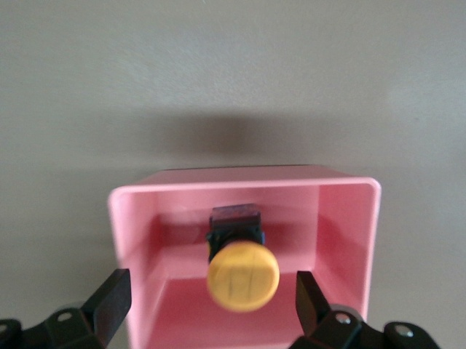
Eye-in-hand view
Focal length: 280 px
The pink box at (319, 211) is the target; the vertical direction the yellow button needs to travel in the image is up.
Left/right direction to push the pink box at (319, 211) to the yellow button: left.
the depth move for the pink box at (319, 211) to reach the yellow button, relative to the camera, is closer
